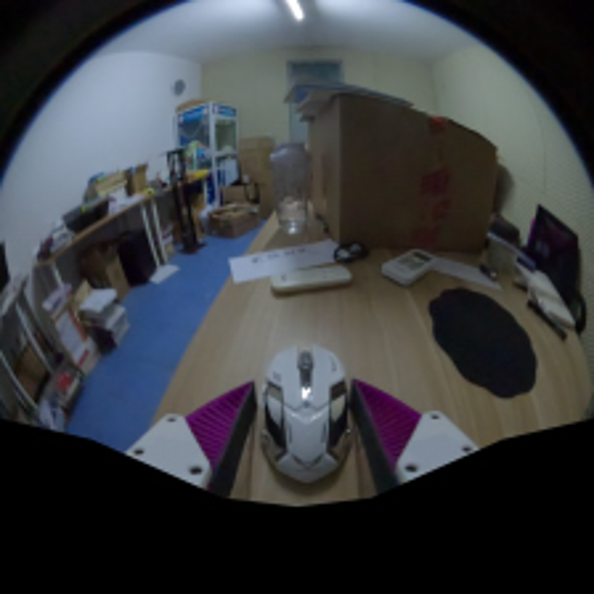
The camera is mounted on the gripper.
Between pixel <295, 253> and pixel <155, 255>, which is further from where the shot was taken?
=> pixel <155, 255>
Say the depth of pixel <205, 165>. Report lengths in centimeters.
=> around 265.0 centimeters
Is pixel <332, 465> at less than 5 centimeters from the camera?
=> no
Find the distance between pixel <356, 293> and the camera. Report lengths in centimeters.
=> around 32.9 centimeters
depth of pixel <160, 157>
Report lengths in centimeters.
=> around 219.6 centimeters
